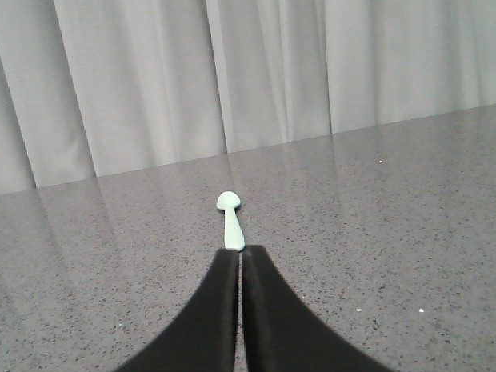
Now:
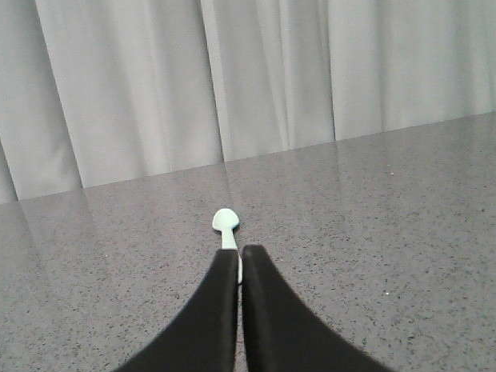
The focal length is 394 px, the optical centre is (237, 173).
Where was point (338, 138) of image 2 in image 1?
[334, 131]
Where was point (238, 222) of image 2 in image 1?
[239, 202]
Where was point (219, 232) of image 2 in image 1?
[223, 211]
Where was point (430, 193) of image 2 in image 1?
[412, 177]
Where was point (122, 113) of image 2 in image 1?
[133, 107]
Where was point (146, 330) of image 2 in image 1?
[160, 286]
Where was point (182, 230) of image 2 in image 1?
[190, 211]
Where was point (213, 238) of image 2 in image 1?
[217, 217]
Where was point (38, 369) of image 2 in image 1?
[70, 317]
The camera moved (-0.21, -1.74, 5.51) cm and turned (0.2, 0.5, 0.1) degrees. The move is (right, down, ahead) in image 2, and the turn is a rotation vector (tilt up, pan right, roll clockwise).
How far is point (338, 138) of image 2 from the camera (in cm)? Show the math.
In image 1: (334, 131)
Lens distortion: small
With the camera's turn undone = (334, 131) rotated by (-0.2, -0.5, -0.1) degrees = (330, 132)
Parallax in x = 330 - 338 = -8 px, too small to triangulate
Depth ≈ 80.2 cm
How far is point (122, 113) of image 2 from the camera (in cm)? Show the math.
In image 1: (133, 107)
Lens distortion: small
With the camera's turn undone = (133, 107) rotated by (-0.2, -0.5, -0.1) degrees = (129, 108)
Parallax in x = 129 - 122 = 7 px, too small to triangulate
Depth ≈ 74.9 cm
